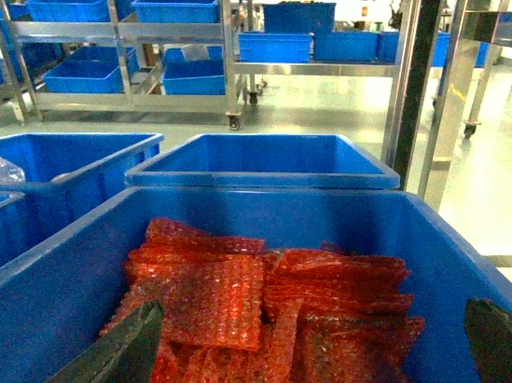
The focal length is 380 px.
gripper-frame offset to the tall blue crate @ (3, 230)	left by 314 mm, down by 132 mm and forward by 269 mm
